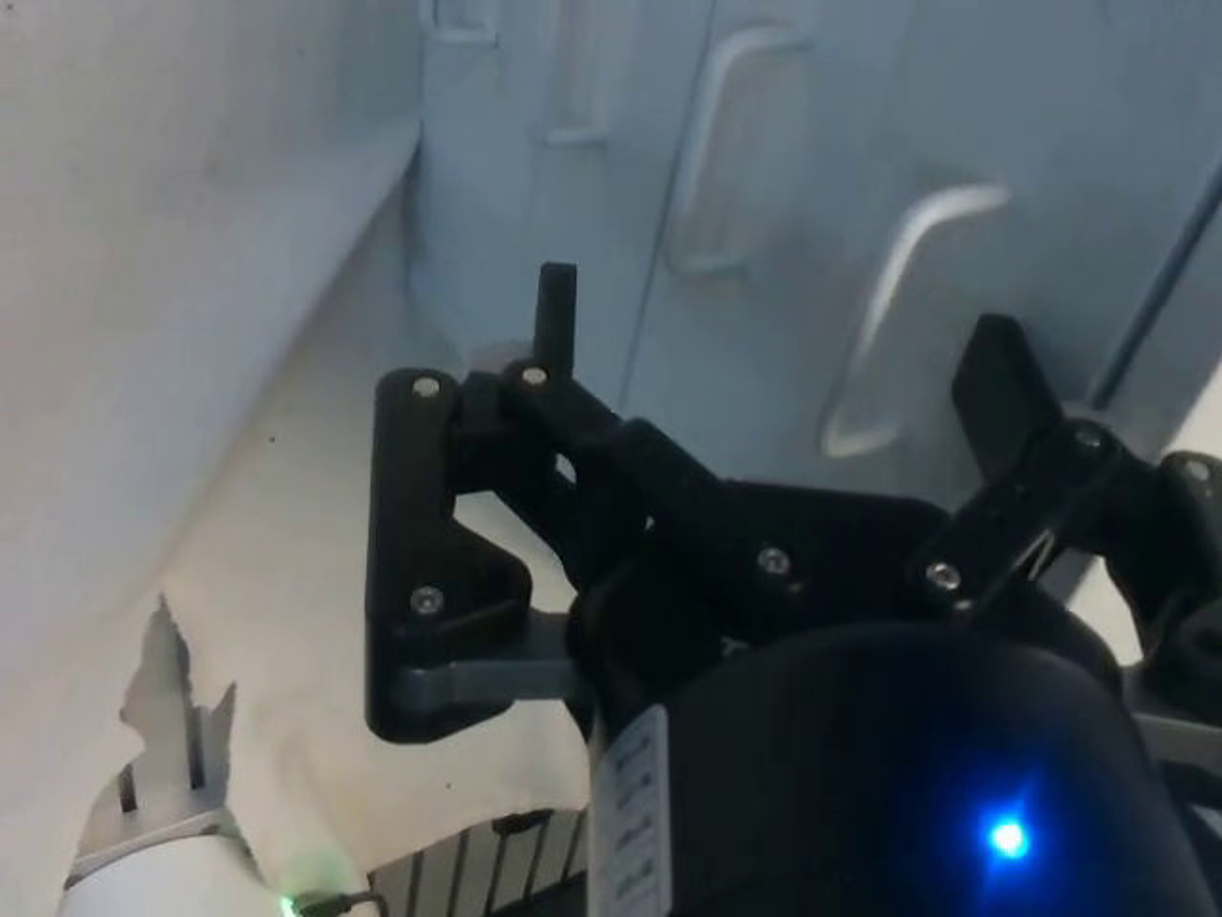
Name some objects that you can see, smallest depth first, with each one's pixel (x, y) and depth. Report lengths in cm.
1. gray cabinet: [883, 178], 26.8 cm
2. gray cabinet: [552, 128], 36.4 cm

